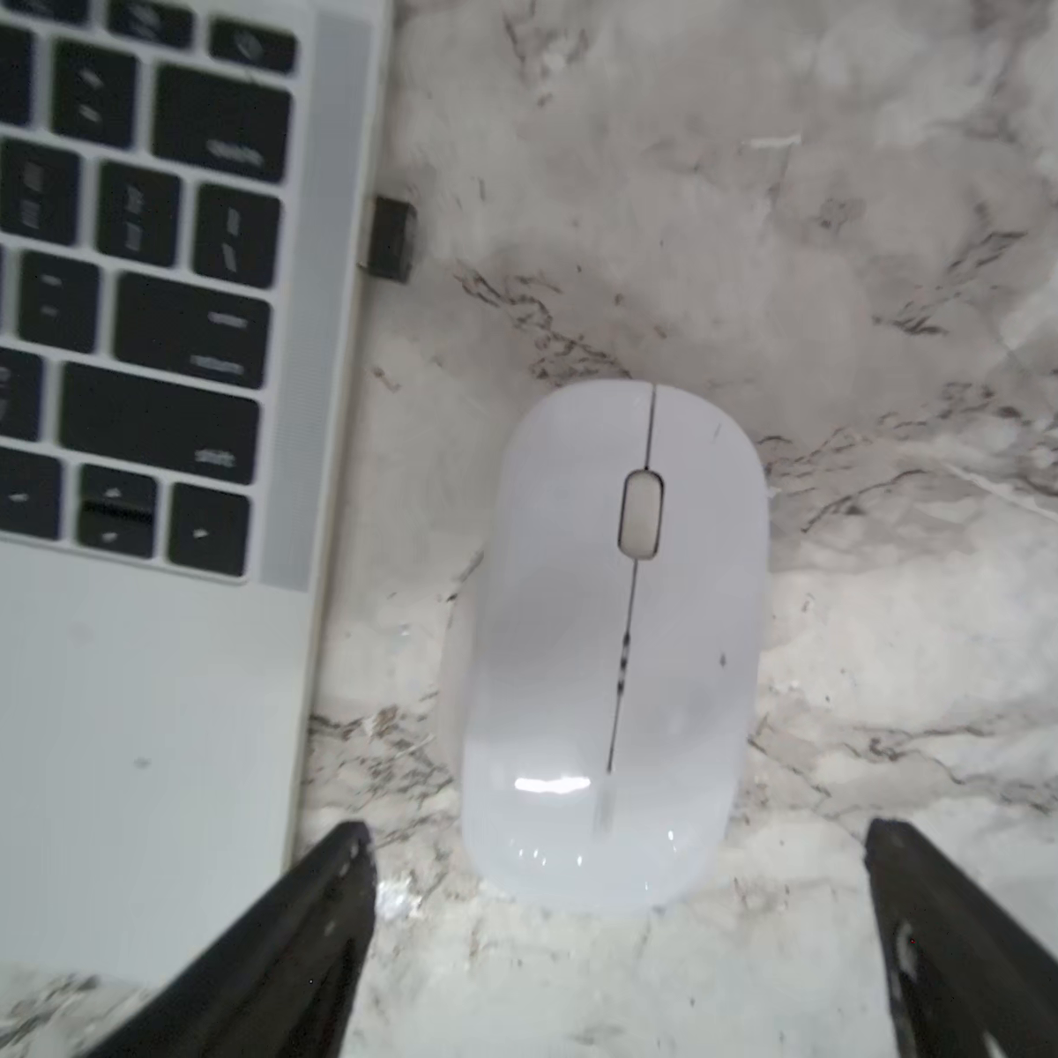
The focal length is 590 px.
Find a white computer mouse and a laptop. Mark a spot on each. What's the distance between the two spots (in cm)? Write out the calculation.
White computer mouse: at (623, 575), depth ~ 11.3 cm
Laptop: at (65, 189), depth ~ 11.4 cm
Offset across the image ~ 12.8 cm
Depth offset = 11.4 - 11.3 = 0.1 cm
Total distance = sqrt(offset across the image**2 + depth offset**2) = sqrt(12.8**2 + 0.1**2) = 12.8 cm
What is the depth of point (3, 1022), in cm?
14.4
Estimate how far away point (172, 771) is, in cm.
13.3
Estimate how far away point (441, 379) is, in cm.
12.9
